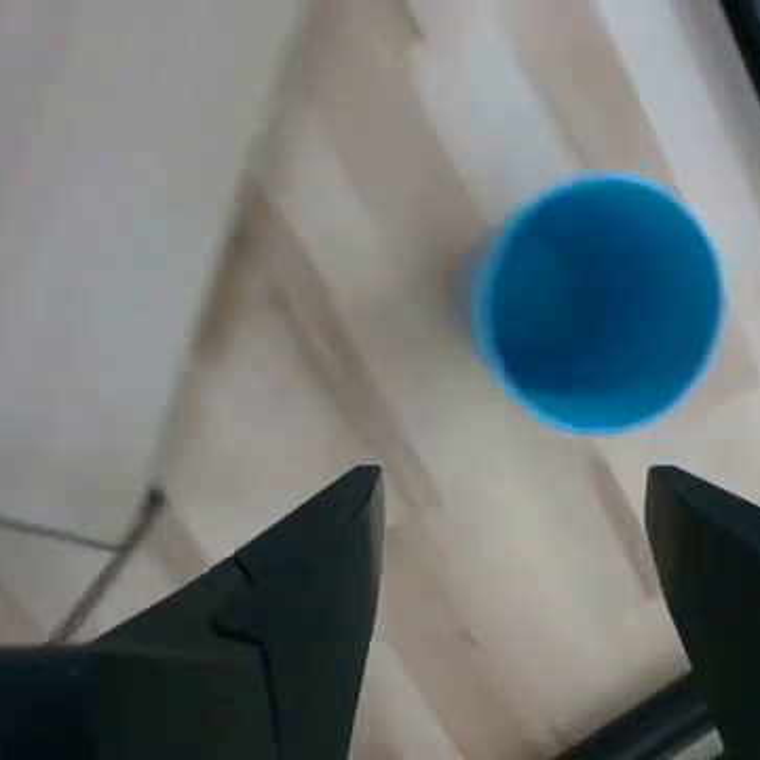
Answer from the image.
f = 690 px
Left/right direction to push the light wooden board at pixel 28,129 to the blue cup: right.
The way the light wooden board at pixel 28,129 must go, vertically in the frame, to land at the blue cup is down.
